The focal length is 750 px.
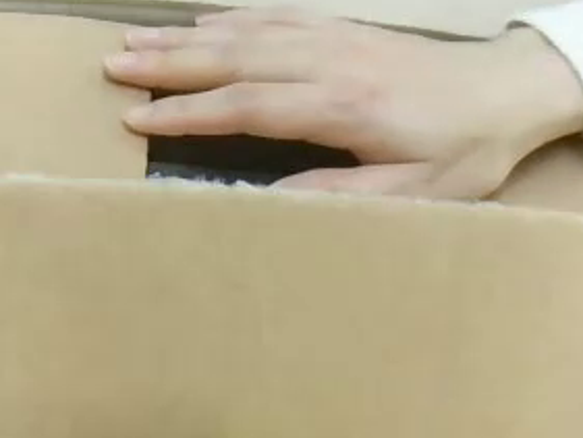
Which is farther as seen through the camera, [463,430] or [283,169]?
[283,169]

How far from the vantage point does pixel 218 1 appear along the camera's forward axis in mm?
311

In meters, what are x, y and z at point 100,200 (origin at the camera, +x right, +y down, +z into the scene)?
(-0.032, -0.003, 0.124)

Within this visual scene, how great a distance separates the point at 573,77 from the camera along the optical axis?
294 millimetres

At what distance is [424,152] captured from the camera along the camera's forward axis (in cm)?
27.4

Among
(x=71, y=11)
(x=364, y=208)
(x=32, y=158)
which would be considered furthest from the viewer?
(x=71, y=11)

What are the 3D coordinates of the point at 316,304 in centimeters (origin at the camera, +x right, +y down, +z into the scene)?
(0.5, 1.5, 13.6)

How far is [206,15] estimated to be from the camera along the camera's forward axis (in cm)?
31.1

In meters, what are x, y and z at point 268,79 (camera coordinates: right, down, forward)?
(-0.008, -0.052, 0.278)

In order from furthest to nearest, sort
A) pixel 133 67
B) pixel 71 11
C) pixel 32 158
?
pixel 71 11 > pixel 133 67 > pixel 32 158

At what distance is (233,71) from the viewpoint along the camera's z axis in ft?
0.916

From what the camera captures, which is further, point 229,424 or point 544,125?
point 544,125

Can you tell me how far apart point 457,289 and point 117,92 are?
0.182 m

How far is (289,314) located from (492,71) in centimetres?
18.7

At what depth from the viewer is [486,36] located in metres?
0.331

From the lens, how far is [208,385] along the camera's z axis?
5.39 inches

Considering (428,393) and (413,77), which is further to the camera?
(413,77)

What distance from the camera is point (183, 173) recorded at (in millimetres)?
294

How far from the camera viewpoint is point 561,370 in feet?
0.487

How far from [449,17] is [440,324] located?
8.80 inches

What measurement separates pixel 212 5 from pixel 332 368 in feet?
0.698
